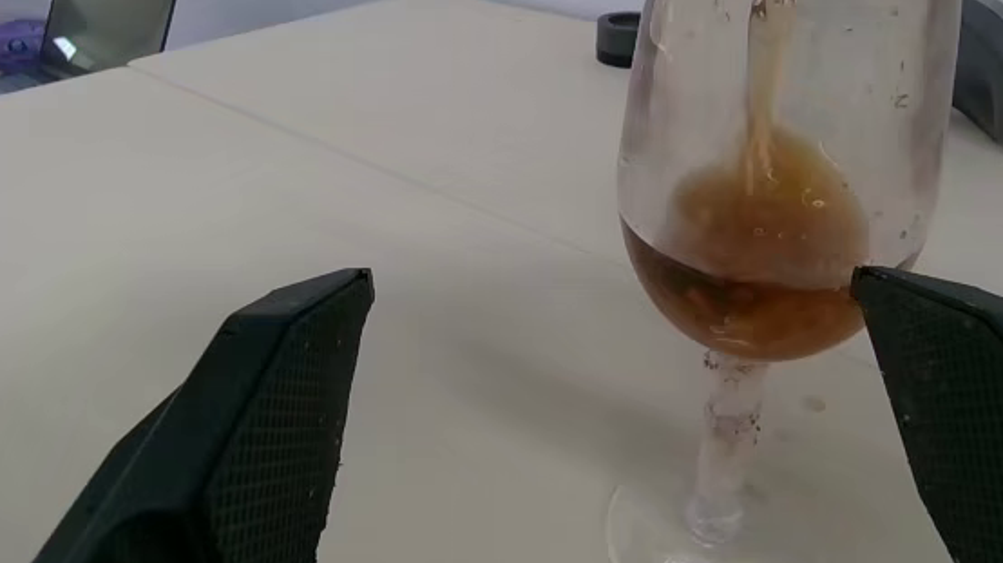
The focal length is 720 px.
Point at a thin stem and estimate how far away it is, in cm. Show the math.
Location: (717, 513)
Endpoints: (701, 446), (752, 452)
Size in the image = √((752 - 701)² + (452 - 446)²) = 51 px
Real size ≈ 1.5 cm
Distance from the camera = focal length × real size / size in the image = 720 × 1.5 / 51 = 21.2 cm
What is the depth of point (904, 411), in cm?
9.1
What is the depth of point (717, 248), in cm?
14.5
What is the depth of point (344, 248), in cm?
38.5
